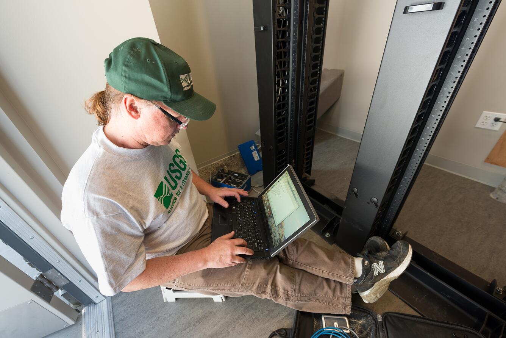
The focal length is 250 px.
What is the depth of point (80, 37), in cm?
81.1
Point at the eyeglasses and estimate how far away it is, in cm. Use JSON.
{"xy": [175, 119], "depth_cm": 64.2}
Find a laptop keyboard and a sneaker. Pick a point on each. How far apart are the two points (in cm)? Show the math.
Laptop keyboard: at (247, 224), depth ≈ 91.3 cm
Sneaker: at (382, 271), depth ≈ 85.6 cm
Offset across the image ≈ 48.6 cm
Depth offset = 91.3 - 85.6 = 5.7 cm
Total distance = sqrt(offset across the image^2 + depth offset^2) = sqrt(48.6^2 + 5.7^2) = 48.9 cm
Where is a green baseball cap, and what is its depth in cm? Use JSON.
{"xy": [156, 77], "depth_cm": 57.9}
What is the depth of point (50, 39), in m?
0.775
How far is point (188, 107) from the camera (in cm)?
62.9
